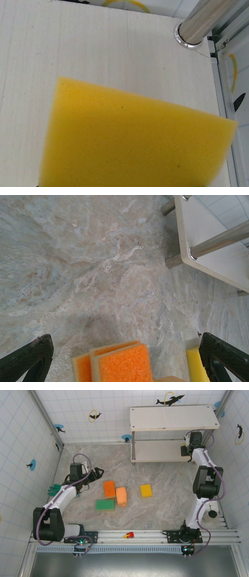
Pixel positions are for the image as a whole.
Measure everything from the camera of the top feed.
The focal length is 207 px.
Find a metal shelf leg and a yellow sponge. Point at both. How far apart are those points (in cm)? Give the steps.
Metal shelf leg: pixel (207, 13), depth ~ 16.7 cm
Yellow sponge: pixel (129, 168), depth ~ 7.7 cm
Offset in the image plane ~ 12.4 cm
Depth offset = 16.7 - 7.7 = 9.0 cm
Distance = sqrt(offset in the image plane**2 + depth offset**2) = sqrt(12.4**2 + 9.0**2) = 15.3 cm
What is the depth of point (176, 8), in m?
0.243
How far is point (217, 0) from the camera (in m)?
0.155
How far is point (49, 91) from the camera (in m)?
0.159
